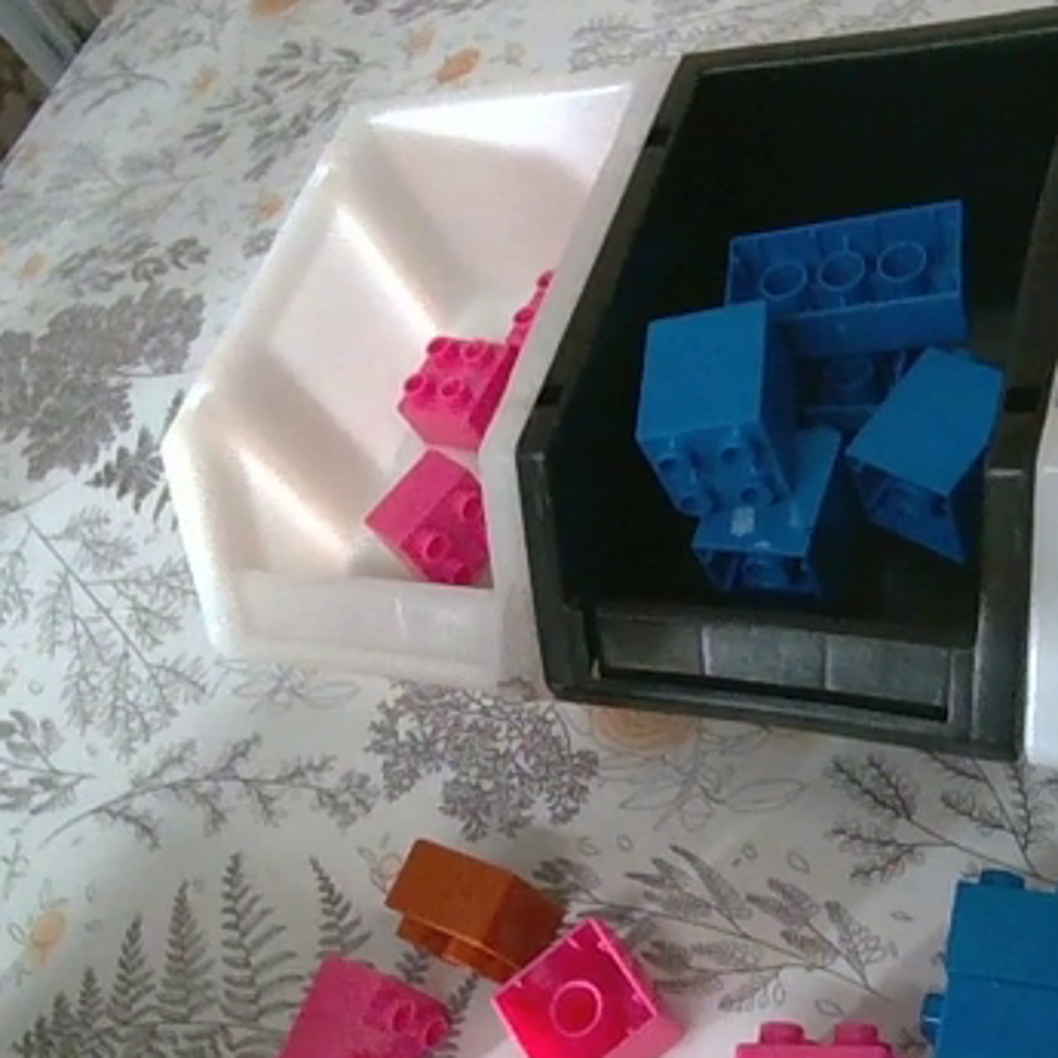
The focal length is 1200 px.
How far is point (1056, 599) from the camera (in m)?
0.24
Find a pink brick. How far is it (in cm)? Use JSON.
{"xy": [587, 1019], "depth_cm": 27.6}
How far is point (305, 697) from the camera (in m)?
0.39
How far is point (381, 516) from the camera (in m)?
0.36
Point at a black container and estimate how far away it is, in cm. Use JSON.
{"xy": [982, 115], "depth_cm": 31.1}
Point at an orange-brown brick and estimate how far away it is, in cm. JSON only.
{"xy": [470, 912], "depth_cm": 28.9}
